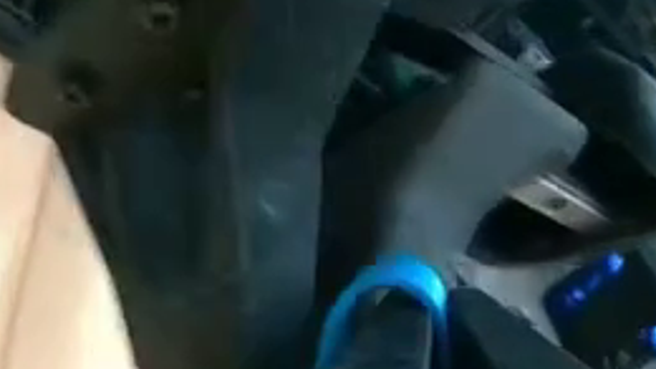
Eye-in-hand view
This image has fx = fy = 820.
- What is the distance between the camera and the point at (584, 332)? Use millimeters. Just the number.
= 3305
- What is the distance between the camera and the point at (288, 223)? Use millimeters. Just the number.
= 104
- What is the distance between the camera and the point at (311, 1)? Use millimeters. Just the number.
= 102
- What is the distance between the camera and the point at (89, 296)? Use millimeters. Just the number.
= 390
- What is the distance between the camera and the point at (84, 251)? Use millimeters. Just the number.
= 411
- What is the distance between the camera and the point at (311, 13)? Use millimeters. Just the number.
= 102
